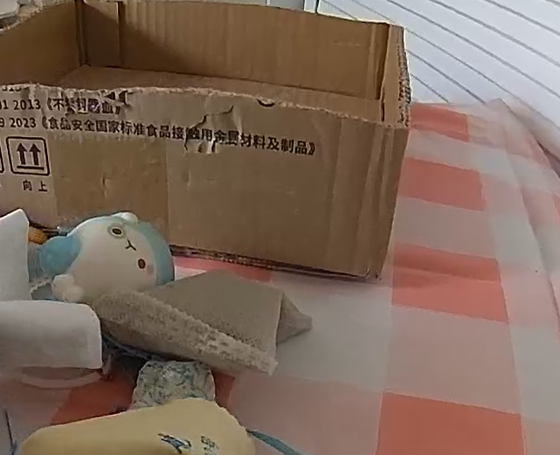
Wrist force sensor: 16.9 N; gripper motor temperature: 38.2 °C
depth from camera for point [444, 450]
Answer in a sentence.
Answer: Point [444, 450] appears at a camera distance of 215 mm.
Looking at this photo, what's the depth of point [112, 158]? Answer in a sentence.
Answer: Point [112, 158] sits 280 mm from the camera.
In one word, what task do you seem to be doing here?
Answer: Tidying
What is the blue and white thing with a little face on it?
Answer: A toy animal figure
What is the range offset of point [527, 82] behind the spot at [494, 329]? Answer in a sentence.
Answer: Relative to the spot at [494, 329], point [527, 82] is further back by 277 mm.
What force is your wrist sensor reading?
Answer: My wrist sensor is reading a force of 16.9 N.
Which one's nearer, point [468, 58] or point [176, 346]? Answer in a sentence.
Answer: Comparing how far point [468, 58] and point [176, 346] are from the camera, the nearer is point [176, 346].
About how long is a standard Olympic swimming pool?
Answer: A standard Olympic swimming pool is 50 metres long.
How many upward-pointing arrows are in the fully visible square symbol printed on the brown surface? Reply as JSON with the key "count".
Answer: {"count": 2}
